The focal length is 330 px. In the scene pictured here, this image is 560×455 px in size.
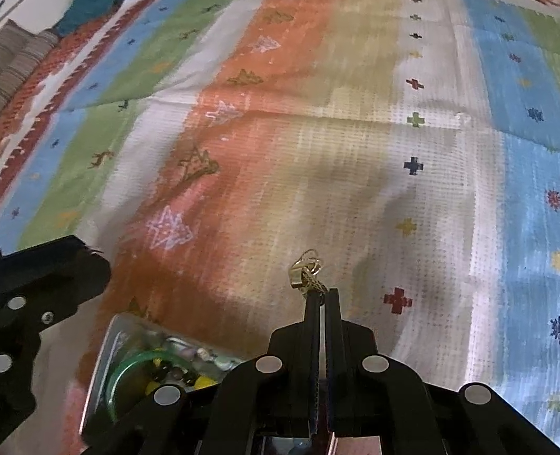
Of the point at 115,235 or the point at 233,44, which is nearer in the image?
the point at 115,235

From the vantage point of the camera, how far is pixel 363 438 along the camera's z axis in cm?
16.7

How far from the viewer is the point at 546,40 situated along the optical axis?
31.2cm

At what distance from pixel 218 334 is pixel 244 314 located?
0.081 ft

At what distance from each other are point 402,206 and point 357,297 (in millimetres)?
80

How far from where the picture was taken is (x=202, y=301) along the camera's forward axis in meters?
0.238

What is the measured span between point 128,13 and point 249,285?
66.8cm

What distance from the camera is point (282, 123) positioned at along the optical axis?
299mm

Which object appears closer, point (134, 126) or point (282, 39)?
point (134, 126)

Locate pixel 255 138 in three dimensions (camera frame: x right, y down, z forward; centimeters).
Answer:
(-2.4, -8.2, 29.7)

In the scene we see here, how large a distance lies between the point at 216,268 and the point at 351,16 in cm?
37.7

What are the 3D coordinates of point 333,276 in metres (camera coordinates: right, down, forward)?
(0.038, 0.035, 0.227)

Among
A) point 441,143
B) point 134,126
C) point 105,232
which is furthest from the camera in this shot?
point 134,126

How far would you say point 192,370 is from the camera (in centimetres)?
19.3

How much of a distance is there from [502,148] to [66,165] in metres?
0.484

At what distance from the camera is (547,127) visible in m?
0.244

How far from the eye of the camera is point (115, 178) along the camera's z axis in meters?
0.307

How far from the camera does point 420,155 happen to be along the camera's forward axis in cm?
25.3

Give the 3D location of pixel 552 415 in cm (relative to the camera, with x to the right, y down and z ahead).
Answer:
(18.9, 13.9, 14.0)

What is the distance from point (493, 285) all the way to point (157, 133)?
0.346m

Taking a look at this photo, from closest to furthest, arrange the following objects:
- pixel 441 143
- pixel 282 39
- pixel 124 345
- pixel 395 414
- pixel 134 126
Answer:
pixel 395 414, pixel 124 345, pixel 441 143, pixel 134 126, pixel 282 39

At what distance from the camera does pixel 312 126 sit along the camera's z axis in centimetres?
29.0

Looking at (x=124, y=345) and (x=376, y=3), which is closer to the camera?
(x=124, y=345)
